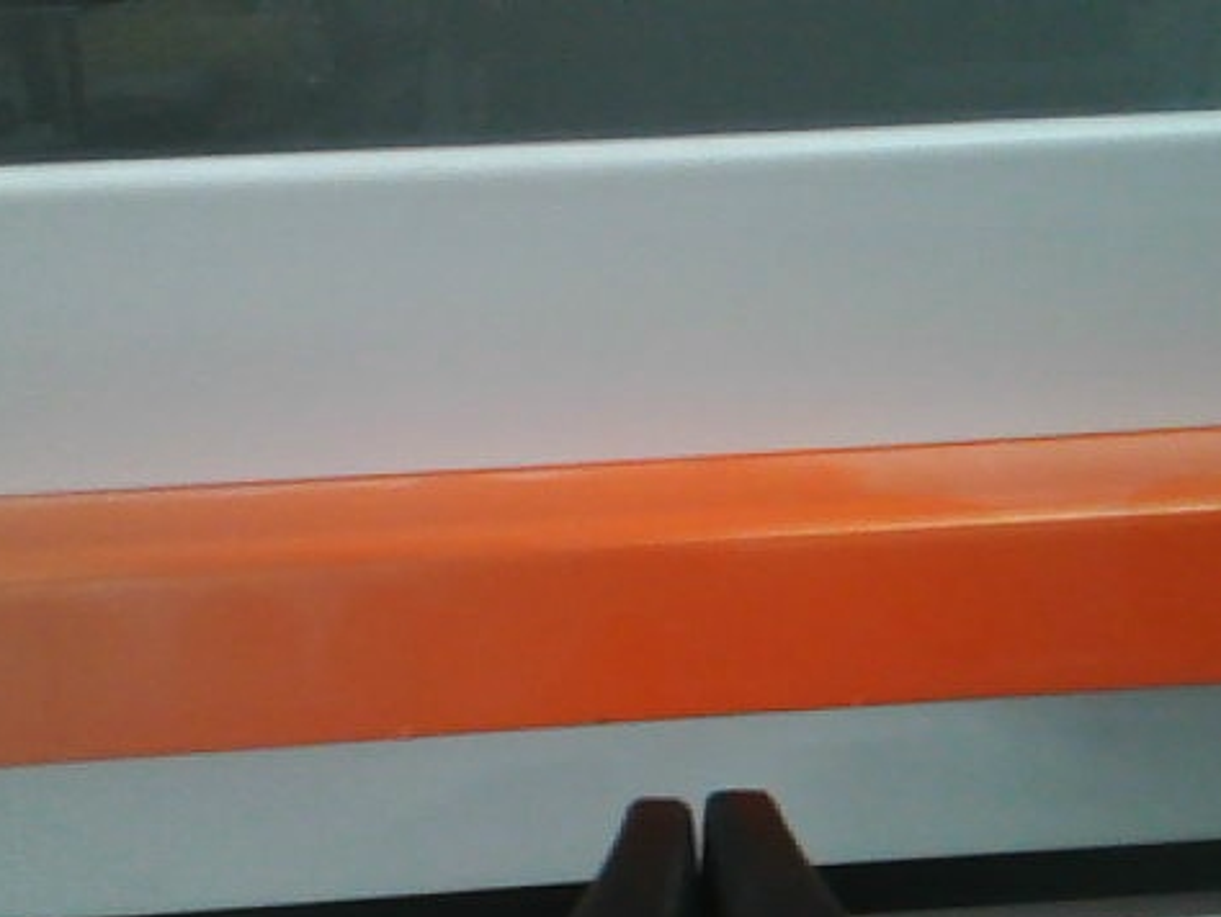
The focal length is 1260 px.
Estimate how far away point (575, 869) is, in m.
0.162
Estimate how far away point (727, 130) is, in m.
0.162
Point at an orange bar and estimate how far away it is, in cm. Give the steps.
Location: (392, 606)
Opposite edges: (718, 458), (733, 710)
Apparent span = √((733 - 718)² + (710 - 458)²) = 252 px
Real span ≈ 2.8 cm
Depth = focal length × real span / apparent span = 1260 × 2.8 / 252 = 14.0 cm
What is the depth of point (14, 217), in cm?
13.2
